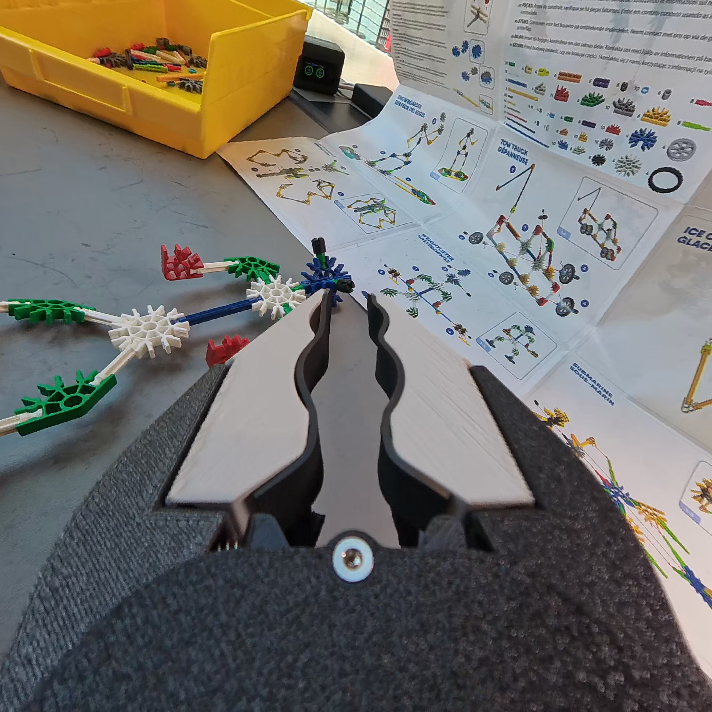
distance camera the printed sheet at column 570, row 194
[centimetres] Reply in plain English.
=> The camera sees the printed sheet at column 570, row 194 at a depth of 29.6 cm.
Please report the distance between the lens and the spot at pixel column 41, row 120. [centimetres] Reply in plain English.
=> The depth of the spot at pixel column 41, row 120 is 29.1 cm.
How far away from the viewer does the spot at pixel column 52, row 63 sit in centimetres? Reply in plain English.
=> The spot at pixel column 52, row 63 lies at roughly 26.9 cm from the camera.
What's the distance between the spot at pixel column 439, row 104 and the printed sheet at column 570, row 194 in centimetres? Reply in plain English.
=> The direct distance between the spot at pixel column 439, row 104 and the printed sheet at column 570, row 194 works out to 20.0 cm.
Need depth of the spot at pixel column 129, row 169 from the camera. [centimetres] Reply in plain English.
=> From where the picture was taken, the spot at pixel column 129, row 169 is about 28.6 cm away.
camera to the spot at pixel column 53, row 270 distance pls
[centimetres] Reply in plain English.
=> The camera depth at the spot at pixel column 53, row 270 is 20.9 cm.
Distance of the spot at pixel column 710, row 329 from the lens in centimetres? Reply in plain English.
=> The camera depth at the spot at pixel column 710, row 329 is 25.0 cm.
